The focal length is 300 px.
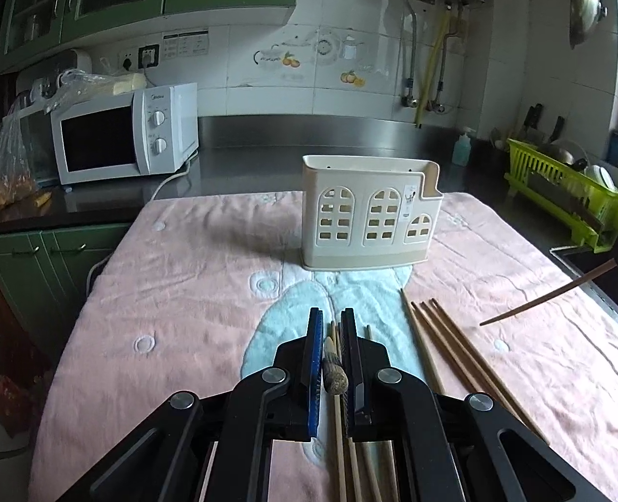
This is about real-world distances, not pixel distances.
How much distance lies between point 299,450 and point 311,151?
38.11 inches

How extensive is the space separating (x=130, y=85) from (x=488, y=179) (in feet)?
4.189

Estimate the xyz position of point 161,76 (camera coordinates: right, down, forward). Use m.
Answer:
(-0.566, -0.638, 0.868)

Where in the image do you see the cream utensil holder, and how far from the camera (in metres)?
(369,214), 0.368 metres

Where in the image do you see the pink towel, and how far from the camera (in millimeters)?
[185, 297], 344 millimeters

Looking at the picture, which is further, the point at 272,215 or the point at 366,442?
the point at 272,215

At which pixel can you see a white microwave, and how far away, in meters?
(123, 142), 0.666 meters

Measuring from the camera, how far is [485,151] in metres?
0.998

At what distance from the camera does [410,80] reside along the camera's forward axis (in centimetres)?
101.2

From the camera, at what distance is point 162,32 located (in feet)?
2.536

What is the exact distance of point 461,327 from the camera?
1.041ft

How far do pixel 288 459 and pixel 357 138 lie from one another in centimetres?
112.8

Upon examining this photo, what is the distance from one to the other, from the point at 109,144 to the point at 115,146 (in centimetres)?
2.4

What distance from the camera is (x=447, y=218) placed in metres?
0.569

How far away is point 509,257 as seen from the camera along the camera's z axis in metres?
0.448

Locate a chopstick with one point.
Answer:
[333,376]

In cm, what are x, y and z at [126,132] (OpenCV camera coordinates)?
(-50.3, -31.4, 65.1)

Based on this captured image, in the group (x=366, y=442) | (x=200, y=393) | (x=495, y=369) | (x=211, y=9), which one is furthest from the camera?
(x=211, y=9)

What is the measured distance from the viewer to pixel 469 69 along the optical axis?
96.1 centimetres

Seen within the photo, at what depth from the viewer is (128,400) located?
0.216 m

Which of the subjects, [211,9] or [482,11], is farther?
[482,11]
